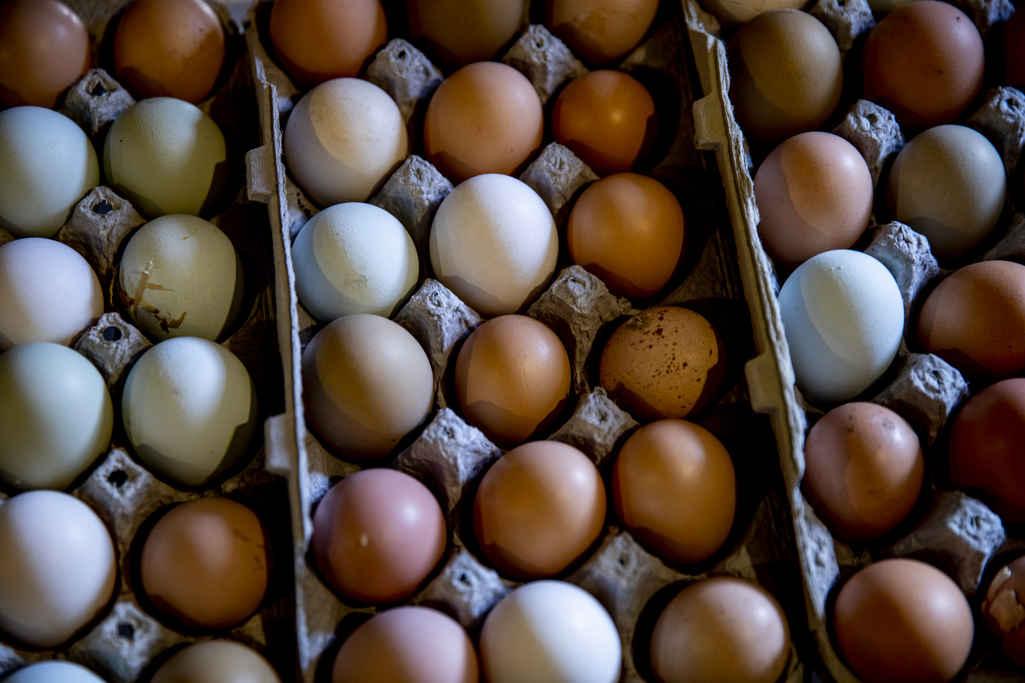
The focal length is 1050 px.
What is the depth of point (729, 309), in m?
0.405
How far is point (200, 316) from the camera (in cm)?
38.3
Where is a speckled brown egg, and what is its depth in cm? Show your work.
Location: (664, 363)
Endpoints: (600, 376), (724, 351)
Size in the image = sqrt((724 - 600)^2 + (376 - 351)^2) = 126 px
Real size: about 4.5 cm
Depth = focal length * real size / size in the image = 1050 * 4.5 / 126 = 37.5 cm
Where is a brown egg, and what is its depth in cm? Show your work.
Location: (407, 650)
Endpoints: (337, 654), (472, 647)
Size in the image = sqrt((472 - 337)^2 + (654 - 647)^2) = 135 px
Real size: about 4.1 cm
Depth = focal length * real size / size in the image = 1050 * 4.1 / 135 = 31.9 cm
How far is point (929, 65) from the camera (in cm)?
40.6
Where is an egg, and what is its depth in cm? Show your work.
Location: (840, 323)
Endpoints: (833, 401), (846, 250)
Size in the image = sqrt((846 - 833)^2 + (401 - 250)^2) = 152 px
Real size: about 5.3 cm
Depth = focal length * real size / size in the image = 1050 * 5.3 / 152 = 36.6 cm
